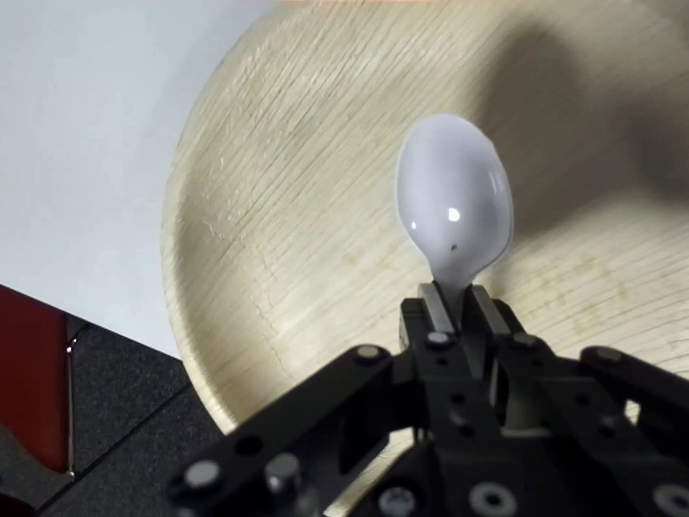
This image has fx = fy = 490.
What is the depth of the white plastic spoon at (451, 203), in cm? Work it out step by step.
Physical size ~ 3.8 cm
Endpoints: (406, 230), (504, 172)
Apparent size = sqrt((504 - 406)**2 + (230 - 172)**2) = 114 px
Distance = focal length * physical size / apparent size = 490 * 3.8 / 114 = 16.3 cm
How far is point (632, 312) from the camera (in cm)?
19.6
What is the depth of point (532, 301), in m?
0.207
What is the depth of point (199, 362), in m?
0.242
